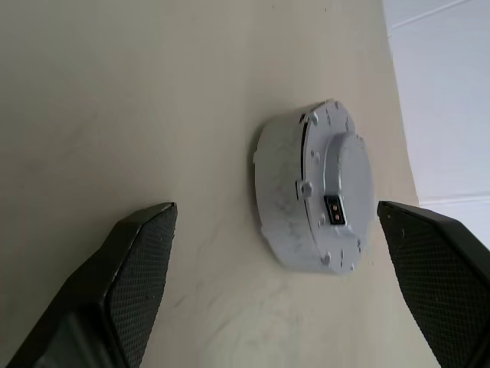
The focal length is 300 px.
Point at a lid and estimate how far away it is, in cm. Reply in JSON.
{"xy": [340, 195], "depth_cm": 13.2}
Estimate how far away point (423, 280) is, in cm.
7.8
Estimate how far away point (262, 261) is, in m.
0.149
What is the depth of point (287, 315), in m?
0.160
